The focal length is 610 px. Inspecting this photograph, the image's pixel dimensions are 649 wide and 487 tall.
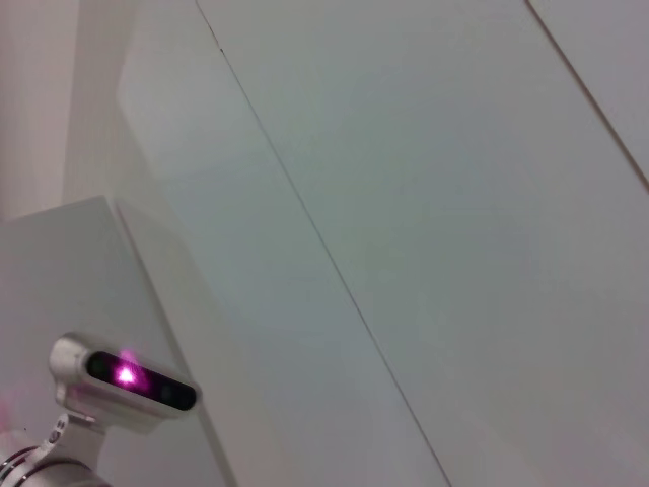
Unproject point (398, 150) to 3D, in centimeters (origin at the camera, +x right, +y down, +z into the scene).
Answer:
(5.8, -8.3, 53.9)

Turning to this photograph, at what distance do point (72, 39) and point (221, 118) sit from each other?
1.665 ft

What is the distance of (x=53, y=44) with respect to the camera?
1.186m

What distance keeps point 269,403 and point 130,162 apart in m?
0.478

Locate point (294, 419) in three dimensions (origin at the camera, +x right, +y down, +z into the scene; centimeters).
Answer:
(-5.3, 25.2, 89.0)

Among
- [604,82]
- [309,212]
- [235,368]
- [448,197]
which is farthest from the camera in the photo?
[235,368]

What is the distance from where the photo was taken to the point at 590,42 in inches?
14.94

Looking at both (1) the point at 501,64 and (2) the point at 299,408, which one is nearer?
(1) the point at 501,64

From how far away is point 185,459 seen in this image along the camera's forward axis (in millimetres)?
1313

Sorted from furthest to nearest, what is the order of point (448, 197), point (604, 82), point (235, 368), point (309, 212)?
1. point (235, 368)
2. point (309, 212)
3. point (448, 197)
4. point (604, 82)

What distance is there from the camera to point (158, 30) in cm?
80.4

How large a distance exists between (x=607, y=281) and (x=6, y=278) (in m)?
1.219

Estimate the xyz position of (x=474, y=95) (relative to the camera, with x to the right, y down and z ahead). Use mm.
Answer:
(106, -111, 458)

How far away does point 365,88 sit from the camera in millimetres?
544

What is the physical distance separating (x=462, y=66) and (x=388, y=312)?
0.265 m

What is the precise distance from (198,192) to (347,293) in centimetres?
33.1

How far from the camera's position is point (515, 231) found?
0.470 metres

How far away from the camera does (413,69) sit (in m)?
0.495

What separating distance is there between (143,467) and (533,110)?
45.18 inches

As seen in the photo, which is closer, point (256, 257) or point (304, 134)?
point (304, 134)

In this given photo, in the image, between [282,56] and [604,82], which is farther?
[282,56]

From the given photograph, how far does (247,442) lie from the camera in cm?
107.6

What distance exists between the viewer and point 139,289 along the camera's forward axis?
131.1 centimetres
